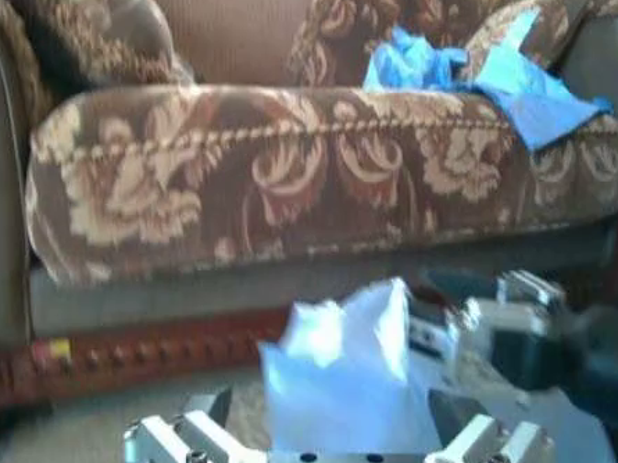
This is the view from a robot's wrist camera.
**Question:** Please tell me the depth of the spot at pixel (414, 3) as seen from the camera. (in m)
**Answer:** About 1.515 metres

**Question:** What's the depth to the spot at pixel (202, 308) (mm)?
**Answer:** About 830 millimetres

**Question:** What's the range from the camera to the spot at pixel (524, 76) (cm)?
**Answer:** About 122.3 centimetres

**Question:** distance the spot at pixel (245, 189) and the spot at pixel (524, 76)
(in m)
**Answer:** About 0.874 metres

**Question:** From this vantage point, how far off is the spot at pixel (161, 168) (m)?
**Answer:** About 0.691 metres

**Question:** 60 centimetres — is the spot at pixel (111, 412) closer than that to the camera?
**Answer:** No

